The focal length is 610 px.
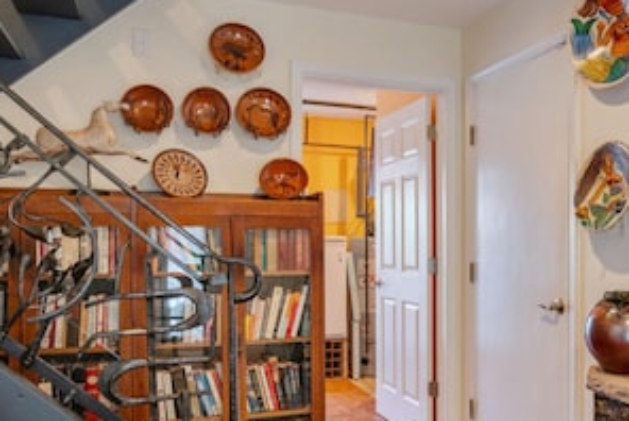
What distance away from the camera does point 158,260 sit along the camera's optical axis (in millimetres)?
2784

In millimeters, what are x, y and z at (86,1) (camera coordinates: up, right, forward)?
(924, -988, 2969)

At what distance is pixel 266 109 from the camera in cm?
317

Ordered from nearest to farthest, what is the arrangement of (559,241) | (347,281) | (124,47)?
1. (559,241)
2. (124,47)
3. (347,281)

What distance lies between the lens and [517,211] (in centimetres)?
291

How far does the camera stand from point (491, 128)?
3.18 m

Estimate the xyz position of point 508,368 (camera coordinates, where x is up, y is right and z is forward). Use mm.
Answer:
(-805, 992, 2973)

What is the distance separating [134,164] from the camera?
9.94ft

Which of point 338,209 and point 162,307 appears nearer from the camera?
point 162,307

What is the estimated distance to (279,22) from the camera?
10.7ft

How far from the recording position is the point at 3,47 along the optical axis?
287 cm

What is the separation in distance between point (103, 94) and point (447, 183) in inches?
71.0

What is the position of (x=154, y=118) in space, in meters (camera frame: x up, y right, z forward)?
(0.42, -0.72, 3.03)

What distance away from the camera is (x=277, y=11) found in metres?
3.27

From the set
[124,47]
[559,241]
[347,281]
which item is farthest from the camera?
[347,281]

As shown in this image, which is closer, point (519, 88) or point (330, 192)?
point (519, 88)

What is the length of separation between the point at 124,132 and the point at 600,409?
2.37 meters

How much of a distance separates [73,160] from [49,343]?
2.64 ft

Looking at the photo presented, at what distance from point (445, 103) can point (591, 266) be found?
4.79ft

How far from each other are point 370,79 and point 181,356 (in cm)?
172

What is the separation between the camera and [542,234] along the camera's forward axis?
2.71 metres

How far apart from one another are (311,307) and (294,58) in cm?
129

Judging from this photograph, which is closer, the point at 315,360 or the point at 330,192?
the point at 315,360
